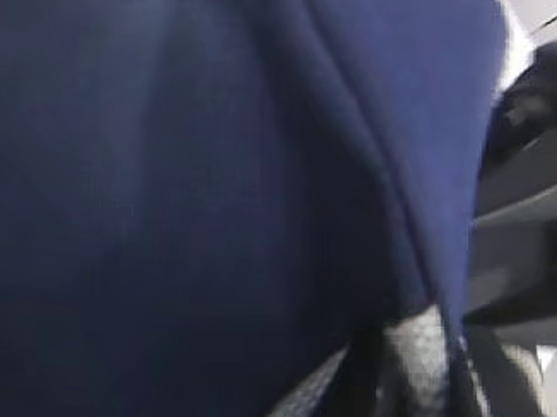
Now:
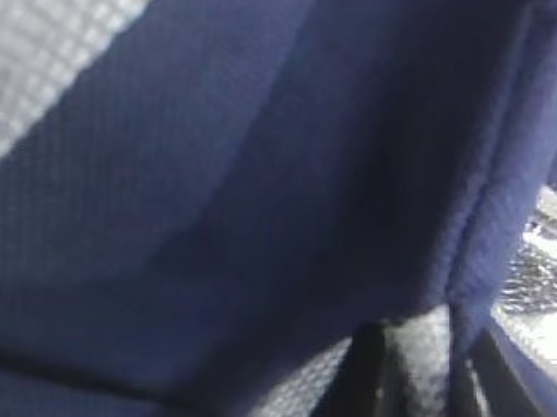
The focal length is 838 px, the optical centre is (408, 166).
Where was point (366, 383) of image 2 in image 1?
on the gripper
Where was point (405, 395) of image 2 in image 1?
on the gripper
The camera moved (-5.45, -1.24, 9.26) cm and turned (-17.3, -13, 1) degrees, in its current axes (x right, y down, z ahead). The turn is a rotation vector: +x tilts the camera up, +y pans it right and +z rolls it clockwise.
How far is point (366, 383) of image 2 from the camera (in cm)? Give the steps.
Same point in image 1: it moves with the camera, so can't triangulate
Depth ≈ 9.7 cm
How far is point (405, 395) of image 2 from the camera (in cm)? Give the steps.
Same point in image 1: it moves with the camera, so can't triangulate
Depth ≈ 10.1 cm
